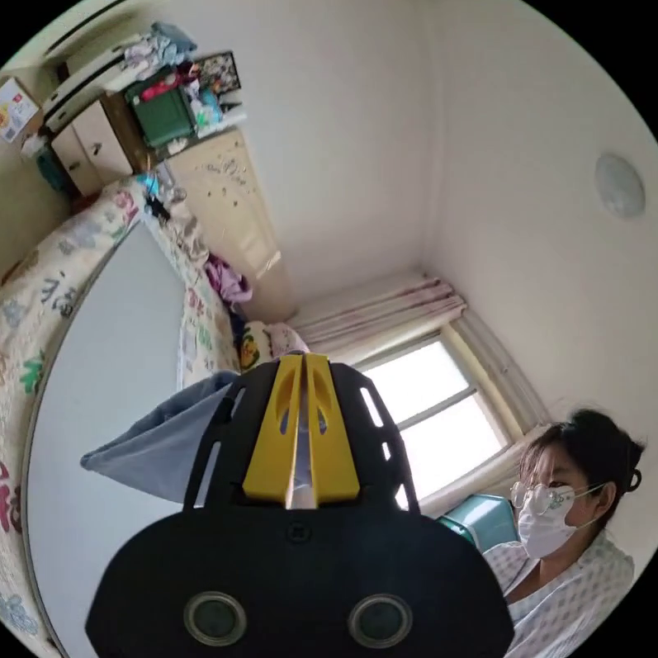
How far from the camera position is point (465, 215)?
2.083 meters

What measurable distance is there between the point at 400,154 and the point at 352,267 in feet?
4.693

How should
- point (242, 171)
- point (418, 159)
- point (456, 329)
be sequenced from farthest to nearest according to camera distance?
1. point (456, 329)
2. point (418, 159)
3. point (242, 171)

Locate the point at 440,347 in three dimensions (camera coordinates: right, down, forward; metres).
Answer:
(1.506, 0.231, 2.935)

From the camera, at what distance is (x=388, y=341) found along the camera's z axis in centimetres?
265.3

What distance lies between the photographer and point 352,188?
81.92 inches

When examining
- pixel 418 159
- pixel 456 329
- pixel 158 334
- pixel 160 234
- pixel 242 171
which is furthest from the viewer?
pixel 456 329

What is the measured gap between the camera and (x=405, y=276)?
3.213 m

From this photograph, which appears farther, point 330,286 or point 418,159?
point 330,286

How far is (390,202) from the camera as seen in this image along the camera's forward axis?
7.625 feet

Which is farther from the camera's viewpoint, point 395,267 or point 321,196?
point 395,267

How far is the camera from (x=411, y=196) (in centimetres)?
231.8

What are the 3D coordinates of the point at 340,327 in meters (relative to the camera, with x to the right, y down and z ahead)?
(0.138, -0.020, 2.716)

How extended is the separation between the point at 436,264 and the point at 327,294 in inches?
61.61

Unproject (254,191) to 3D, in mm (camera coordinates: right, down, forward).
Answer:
(-615, -1220, 1767)

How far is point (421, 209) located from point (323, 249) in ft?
4.264

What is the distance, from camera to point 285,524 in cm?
4.2

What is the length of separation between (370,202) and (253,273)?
144.3 centimetres

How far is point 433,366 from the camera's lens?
2.768 m

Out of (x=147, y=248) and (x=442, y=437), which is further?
(x=442, y=437)

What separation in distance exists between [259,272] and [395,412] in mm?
2123

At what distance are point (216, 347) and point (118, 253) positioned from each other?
0.936 meters

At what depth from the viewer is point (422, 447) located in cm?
213.7
